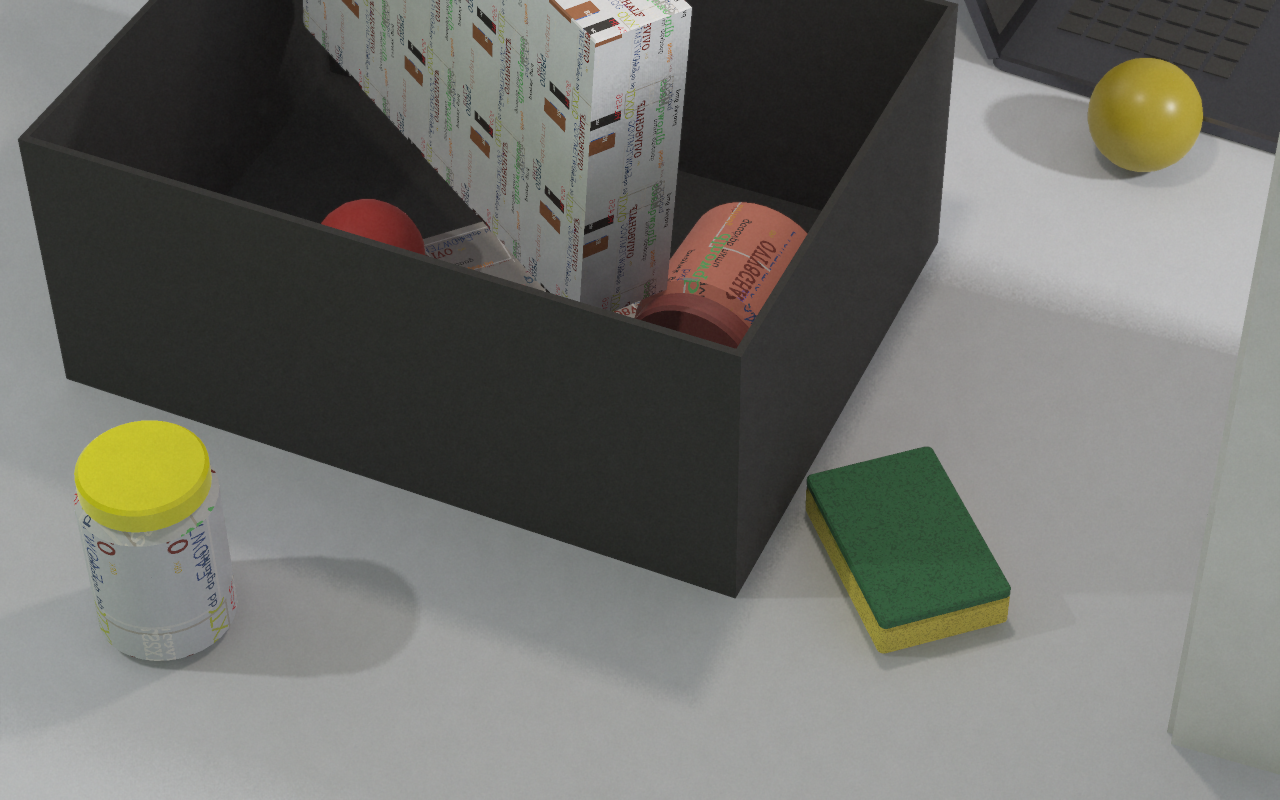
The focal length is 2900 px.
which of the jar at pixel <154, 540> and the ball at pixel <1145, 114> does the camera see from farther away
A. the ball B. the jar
A
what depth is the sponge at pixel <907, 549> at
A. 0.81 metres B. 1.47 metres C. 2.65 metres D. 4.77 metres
B
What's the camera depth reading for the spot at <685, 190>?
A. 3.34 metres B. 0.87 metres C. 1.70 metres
C
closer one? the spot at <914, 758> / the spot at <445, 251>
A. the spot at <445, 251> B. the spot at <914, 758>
B
